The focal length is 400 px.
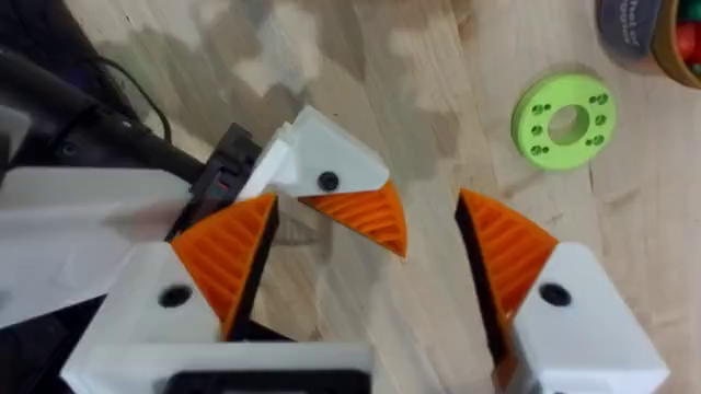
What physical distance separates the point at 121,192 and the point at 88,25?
0.811 feet

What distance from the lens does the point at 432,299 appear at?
44.9 cm

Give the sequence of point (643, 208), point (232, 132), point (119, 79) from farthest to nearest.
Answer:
1. point (643, 208)
2. point (119, 79)
3. point (232, 132)

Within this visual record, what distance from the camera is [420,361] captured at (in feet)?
1.601

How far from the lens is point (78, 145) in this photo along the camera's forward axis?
175 mm

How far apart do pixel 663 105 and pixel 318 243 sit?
34.9 centimetres

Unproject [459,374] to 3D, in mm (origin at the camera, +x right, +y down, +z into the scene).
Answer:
(130, 230, 501)

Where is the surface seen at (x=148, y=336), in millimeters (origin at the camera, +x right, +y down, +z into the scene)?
(-54, 38, 104)

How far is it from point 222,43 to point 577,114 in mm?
316

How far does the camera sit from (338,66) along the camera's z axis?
34.1 cm

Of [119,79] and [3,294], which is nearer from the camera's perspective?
[3,294]

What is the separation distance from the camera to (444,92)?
353 mm

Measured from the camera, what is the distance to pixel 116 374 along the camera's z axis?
0.096 m

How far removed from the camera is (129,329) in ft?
0.346

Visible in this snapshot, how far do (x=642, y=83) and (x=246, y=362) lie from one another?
16.02 inches

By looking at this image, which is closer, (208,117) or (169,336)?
(169,336)

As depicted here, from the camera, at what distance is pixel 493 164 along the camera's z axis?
0.384m

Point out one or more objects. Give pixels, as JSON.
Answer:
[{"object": "lime-green ring", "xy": [564, 119]}]
